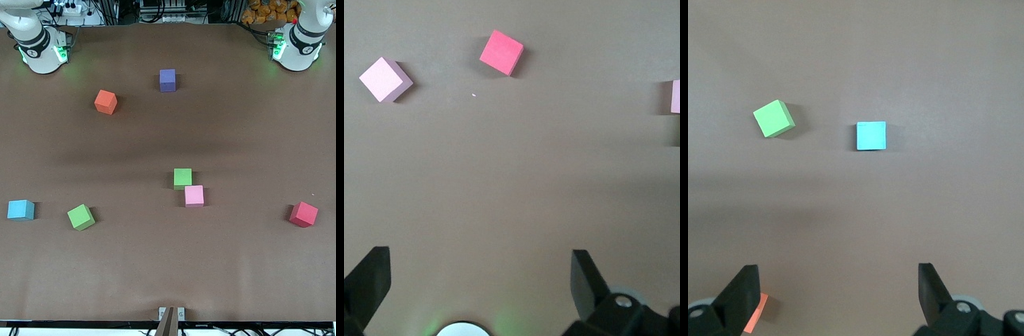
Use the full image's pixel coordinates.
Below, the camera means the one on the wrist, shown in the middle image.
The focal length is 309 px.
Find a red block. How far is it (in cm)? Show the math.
Pixel: (501, 52)
Opposite edges: (486, 44), (517, 61)
Size in the image = sqrt((517 - 486)^2 + (61 - 44)^2) = 35 px
Real size ≈ 6.3 cm
Distance from the camera = focal length * real size / size in the image = 309 * 6.3 / 35 = 55.6 cm
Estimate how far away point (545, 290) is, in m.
0.70
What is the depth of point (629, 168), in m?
0.64
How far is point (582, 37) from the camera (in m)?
0.60
